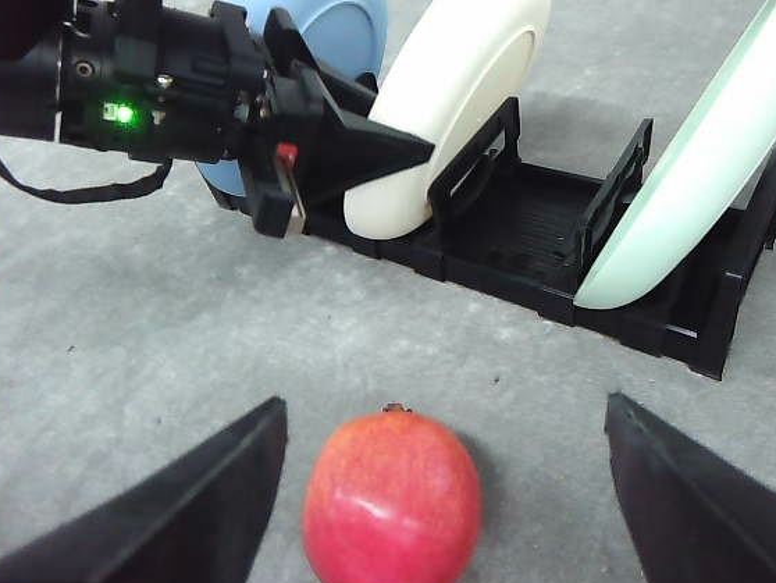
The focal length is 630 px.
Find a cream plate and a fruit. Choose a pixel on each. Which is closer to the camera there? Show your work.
Cream plate: pixel (461, 71), depth ≈ 30.7 cm
Fruit: pixel (390, 512), depth ≈ 24.5 cm
Comparison: 24.5 < 30.7
Closer: fruit
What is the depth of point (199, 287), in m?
0.453
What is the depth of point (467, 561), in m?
0.266
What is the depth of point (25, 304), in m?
0.474
